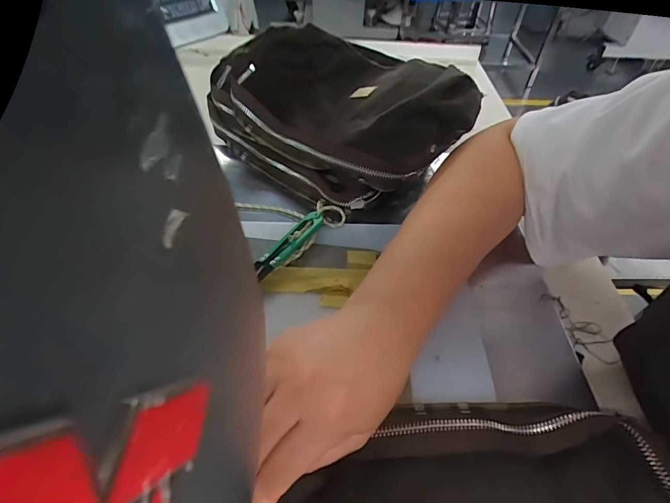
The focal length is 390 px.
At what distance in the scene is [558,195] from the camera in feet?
0.954

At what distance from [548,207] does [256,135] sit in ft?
0.930

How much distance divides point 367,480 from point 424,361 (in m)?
0.090

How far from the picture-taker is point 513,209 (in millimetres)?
319

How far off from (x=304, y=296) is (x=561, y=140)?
0.223m

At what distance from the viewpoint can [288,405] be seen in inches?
7.57

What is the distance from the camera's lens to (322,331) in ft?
0.756

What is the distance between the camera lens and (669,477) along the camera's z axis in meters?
0.217

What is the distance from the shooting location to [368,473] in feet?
0.722

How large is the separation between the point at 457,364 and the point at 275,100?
1.053 feet

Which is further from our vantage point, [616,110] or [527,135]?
[527,135]

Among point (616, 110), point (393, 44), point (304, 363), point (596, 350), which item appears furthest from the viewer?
point (393, 44)

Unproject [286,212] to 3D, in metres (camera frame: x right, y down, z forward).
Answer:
(-0.047, -0.037, 0.372)

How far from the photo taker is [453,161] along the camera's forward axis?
0.321 metres

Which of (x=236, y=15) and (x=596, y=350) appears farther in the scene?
(x=236, y=15)

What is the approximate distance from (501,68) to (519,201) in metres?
2.341

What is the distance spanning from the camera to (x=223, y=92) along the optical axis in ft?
1.407

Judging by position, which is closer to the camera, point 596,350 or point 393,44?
point 596,350

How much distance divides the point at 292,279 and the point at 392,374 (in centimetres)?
12.4

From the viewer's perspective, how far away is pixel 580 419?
0.780ft

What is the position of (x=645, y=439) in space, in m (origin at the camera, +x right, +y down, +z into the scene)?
(0.179, 0.109, 0.225)

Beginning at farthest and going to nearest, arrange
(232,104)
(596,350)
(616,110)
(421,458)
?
(232,104)
(596,350)
(616,110)
(421,458)

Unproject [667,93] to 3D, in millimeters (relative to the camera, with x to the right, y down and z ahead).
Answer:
(200, -95, 235)
